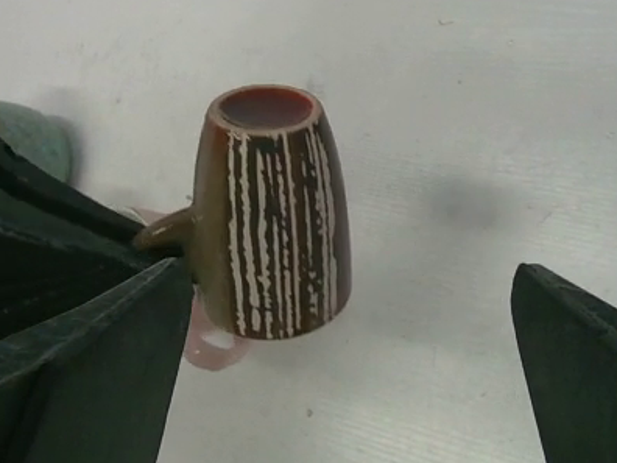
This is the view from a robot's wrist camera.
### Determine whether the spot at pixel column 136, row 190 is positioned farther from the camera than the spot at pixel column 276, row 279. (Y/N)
Y

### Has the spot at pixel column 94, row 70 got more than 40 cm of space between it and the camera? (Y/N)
Y

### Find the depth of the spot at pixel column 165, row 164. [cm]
50

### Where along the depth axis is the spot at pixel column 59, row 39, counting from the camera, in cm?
58

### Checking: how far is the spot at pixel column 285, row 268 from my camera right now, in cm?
22

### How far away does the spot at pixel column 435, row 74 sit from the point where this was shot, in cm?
39

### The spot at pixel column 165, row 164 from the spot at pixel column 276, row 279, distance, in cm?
30

